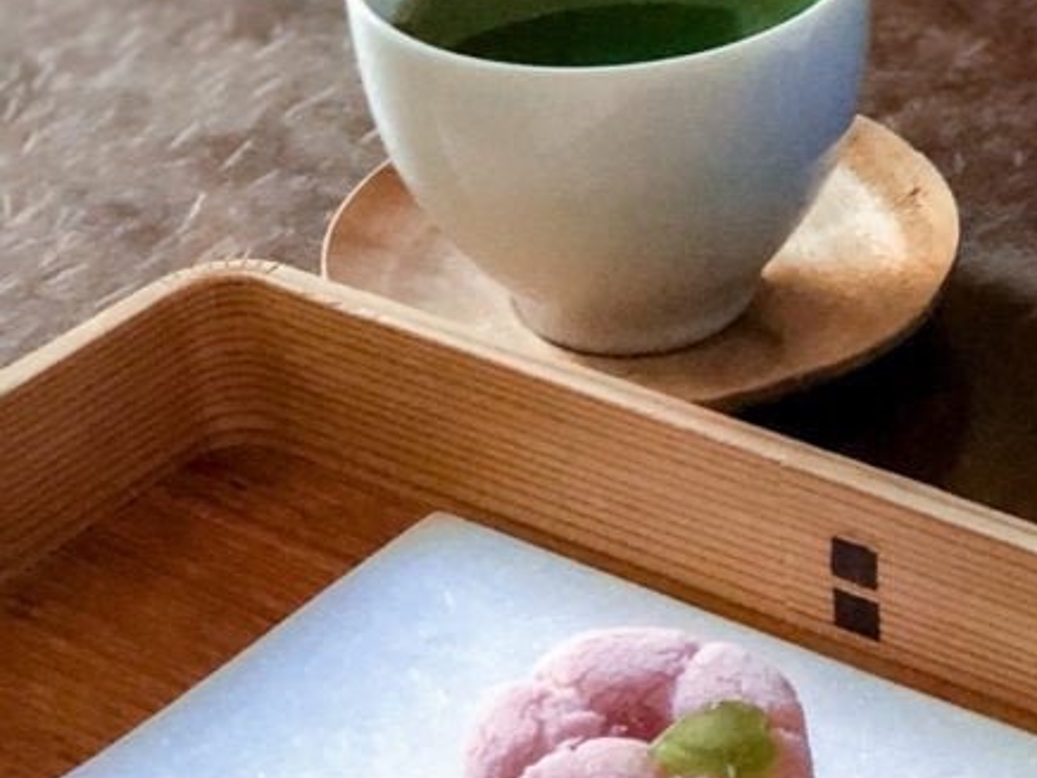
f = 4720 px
Prompt: What's the physical length of the wooden saucer, in millimetres? Just the number.
Response: 109

